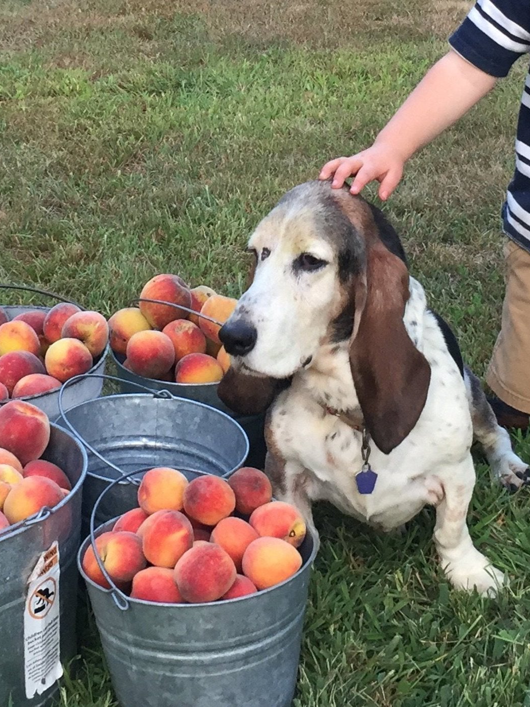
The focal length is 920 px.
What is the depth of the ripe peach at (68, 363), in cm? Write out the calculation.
Opposite edges: (44, 360), (92, 360)
Real span ≈ 13.6 cm
Span in pixels = 92 - 44 = 48 px
Depth = focal length * real span / span in pixels = 920 * 13.6 / 48 = 260.7 cm
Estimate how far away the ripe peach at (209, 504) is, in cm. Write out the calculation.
Opposite edges: (182, 500), (235, 500)
Real span ≈ 11.1 cm
Span in pixels = 235 - 182 = 53 px
Depth = focal length * real span / span in pixels = 920 * 11.1 / 53 = 192.7 cm
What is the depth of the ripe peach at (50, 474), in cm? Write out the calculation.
Opposite edges: (23, 470), (71, 484)
Real span ≈ 11.4 cm
Span in pixels = sqrt((71 - 23)^2 + (484 - 470)^2) = 50 px
Depth = focal length * real span / span in pixels = 920 * 11.4 / 50 = 209.8 cm
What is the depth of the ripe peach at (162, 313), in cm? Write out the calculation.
Opposite edges: (162, 274), (162, 329)
Real span ≈ 17.6 cm
Span in pixels = 329 - 274 = 55 px
Depth = focal length * real span / span in pixels = 920 * 17.6 / 55 = 294.4 cm
